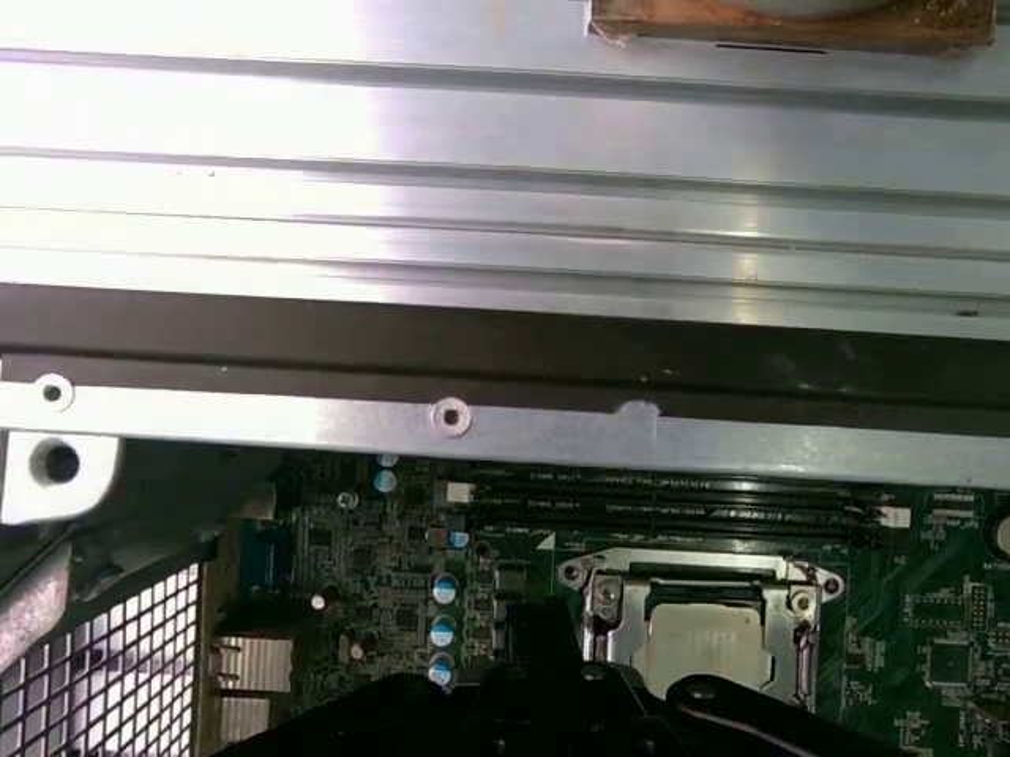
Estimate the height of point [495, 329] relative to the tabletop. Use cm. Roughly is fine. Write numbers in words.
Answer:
Eighteen centimetres.
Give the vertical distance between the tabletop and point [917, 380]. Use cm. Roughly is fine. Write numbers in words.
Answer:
Eighteen centimetres.
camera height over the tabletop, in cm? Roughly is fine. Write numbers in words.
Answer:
Twenty-six centimetres.
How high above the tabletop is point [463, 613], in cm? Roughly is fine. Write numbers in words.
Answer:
Four centimetres.
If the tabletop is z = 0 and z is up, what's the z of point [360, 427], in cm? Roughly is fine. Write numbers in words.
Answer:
Eighteen centimetres.
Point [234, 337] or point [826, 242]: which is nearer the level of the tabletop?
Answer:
Point [826, 242].
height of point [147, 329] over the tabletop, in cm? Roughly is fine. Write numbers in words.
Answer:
Eighteen centimetres.
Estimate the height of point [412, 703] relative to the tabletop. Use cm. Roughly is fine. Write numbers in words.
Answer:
Sixteen centimetres.
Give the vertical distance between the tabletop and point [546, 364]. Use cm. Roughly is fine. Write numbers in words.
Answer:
Eighteen centimetres.
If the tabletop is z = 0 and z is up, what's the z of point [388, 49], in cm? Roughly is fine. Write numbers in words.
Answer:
Zero centimetres.
